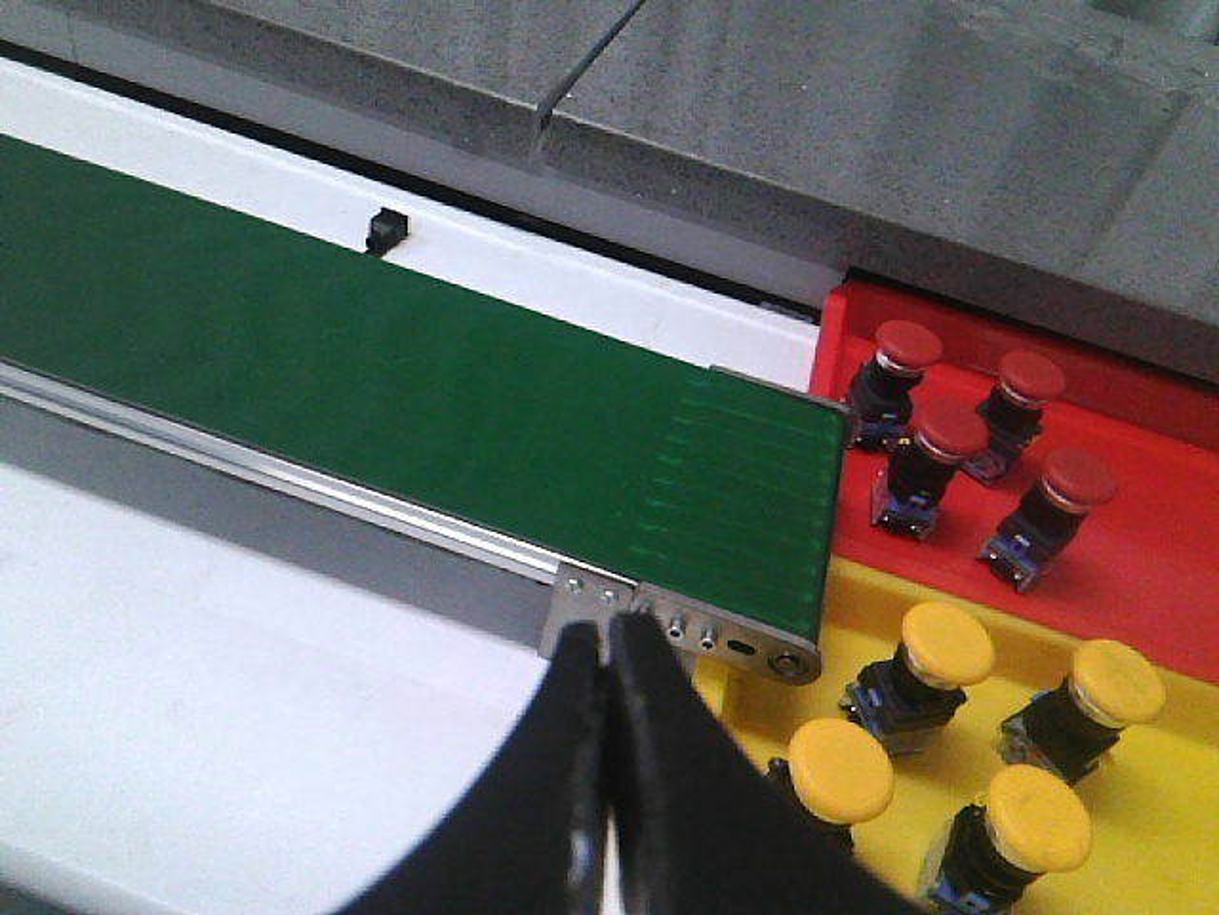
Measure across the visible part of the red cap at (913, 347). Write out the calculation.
Real size: about 3.5 cm
Opposite edges: (879, 330), (937, 359)
Size in pixels = sqrt((937 - 879)^2 + (359 - 330)^2) = 65 px
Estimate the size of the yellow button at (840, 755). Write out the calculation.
Real size: about 3.5 cm
Opposite edges: (840, 719), (840, 822)
Size in pixels = 822 - 719 = 103 px
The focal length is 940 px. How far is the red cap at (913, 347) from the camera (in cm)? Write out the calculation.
Distance = focal length * real size / size in pixels = 940 * 3.5 / 65 = 50.6 cm
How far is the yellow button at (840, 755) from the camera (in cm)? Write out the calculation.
Distance = focal length * real size / size in pixels = 940 * 3.5 / 103 = 31.9 cm
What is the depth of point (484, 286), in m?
0.624
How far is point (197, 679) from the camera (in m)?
0.394
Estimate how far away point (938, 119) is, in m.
0.719
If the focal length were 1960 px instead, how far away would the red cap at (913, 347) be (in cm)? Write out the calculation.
Distance = focal length * real size / size in pixels = 1960 * 3.5 / 65 = 105.5 cm
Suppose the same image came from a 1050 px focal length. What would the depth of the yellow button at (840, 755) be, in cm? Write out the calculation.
Distance = focal length * real size / size in pixels = 1050 * 3.5 / 103 = 35.7 cm
